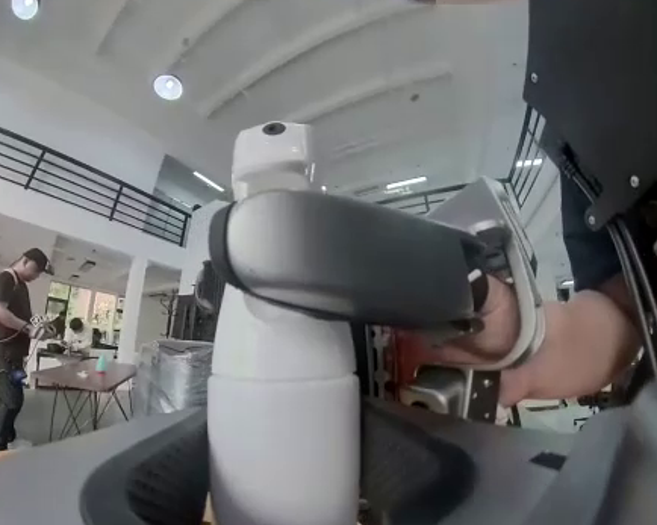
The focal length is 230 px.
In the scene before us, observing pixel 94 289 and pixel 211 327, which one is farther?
pixel 94 289

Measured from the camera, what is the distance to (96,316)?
6193 mm

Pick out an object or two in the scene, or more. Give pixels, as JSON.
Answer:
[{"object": "spray bottle", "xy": [282, 510]}]

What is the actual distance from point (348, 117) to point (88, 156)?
710.0 cm

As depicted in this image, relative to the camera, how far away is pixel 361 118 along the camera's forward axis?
6650 millimetres

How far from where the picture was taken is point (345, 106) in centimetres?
625.3

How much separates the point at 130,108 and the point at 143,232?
3.541 metres

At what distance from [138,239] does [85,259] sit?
6.261 feet

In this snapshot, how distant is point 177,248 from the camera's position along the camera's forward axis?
5.203 m

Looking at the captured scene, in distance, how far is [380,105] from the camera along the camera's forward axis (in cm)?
617.7

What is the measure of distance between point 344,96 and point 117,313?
11.848 meters

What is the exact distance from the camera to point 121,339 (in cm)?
364.4

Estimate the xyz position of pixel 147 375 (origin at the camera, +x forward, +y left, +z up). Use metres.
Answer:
(1.348, 1.453, -0.926)

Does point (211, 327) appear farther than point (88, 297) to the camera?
No

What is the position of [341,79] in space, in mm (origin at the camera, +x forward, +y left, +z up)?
(5475, -544, 4957)

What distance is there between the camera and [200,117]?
19.648ft

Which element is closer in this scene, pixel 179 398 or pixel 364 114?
pixel 179 398

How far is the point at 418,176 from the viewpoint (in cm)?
879.4
